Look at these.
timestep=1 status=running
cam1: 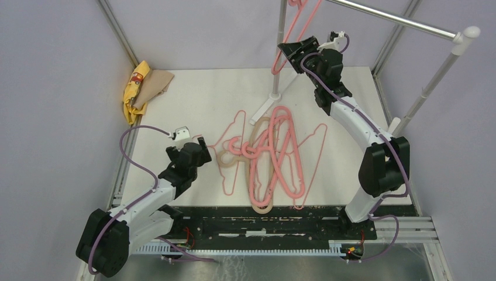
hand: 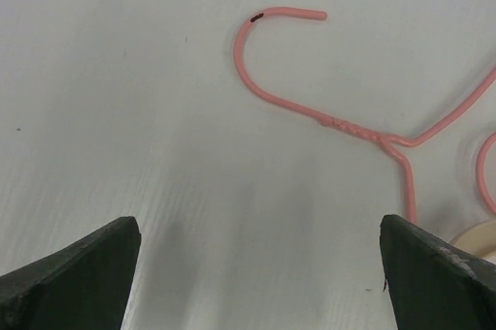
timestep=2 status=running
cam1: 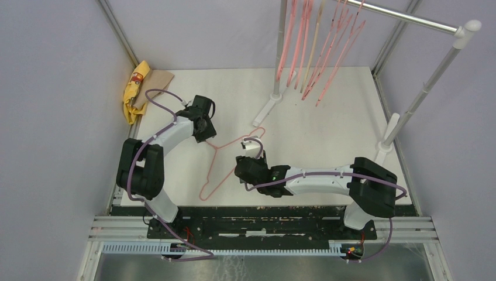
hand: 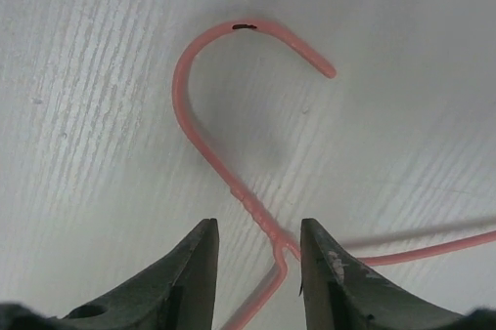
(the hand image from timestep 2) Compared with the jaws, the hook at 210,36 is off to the left.
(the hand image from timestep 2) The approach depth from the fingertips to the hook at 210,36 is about 5 centimetres.
